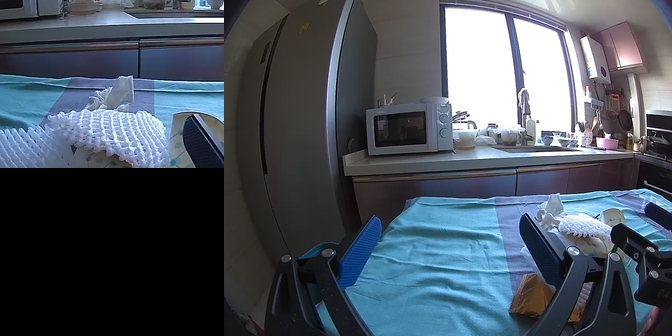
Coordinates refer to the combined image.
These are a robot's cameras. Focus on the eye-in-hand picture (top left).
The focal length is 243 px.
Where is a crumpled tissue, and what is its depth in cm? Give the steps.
Position in the image: (117, 95)
Edges: (94, 92), (133, 93)
Apparent span = sqrt((133 - 94)**2 + (93 - 92)**2) = 39 px
Physical span ~ 5.5 cm
Depth = focal length * physical span / apparent span = 243 * 5.5 / 39 = 34.3 cm
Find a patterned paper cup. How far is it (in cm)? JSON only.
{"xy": [177, 166], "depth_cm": 17.1}
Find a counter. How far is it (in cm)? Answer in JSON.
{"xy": [121, 24], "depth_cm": 70.5}
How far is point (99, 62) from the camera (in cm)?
72.8
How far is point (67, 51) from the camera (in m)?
0.717
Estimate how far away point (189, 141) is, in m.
0.100
